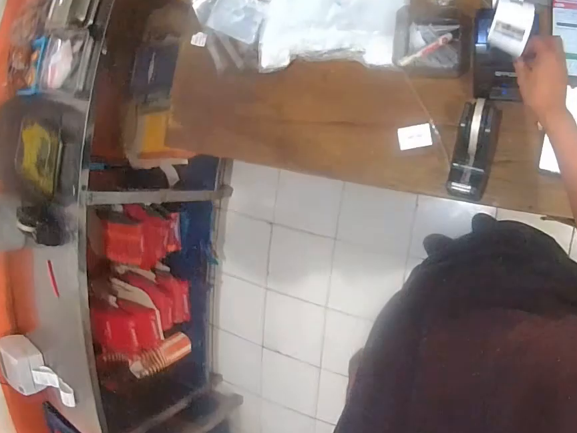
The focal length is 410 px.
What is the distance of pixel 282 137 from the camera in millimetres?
846

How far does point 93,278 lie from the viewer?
1781mm

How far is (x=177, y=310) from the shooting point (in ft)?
6.215

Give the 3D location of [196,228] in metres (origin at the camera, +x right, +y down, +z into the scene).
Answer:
(-0.430, 0.062, 1.871)

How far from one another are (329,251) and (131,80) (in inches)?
49.52

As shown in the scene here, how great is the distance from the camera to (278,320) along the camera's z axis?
1894mm

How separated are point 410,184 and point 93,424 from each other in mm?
1510

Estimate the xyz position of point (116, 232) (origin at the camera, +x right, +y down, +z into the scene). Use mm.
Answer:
(-803, 98, 1779)

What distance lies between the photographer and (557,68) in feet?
1.535

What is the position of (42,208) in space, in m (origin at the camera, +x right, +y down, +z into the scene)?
(-0.858, 0.012, 1.232)

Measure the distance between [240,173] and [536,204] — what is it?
1.491 metres

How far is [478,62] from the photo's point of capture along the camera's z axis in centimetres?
59.9

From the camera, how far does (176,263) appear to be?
1902 millimetres

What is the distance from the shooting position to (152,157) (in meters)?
1.881

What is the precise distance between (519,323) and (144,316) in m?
1.824

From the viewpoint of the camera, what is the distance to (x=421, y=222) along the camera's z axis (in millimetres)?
1519

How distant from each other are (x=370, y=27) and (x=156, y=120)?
1.378 m
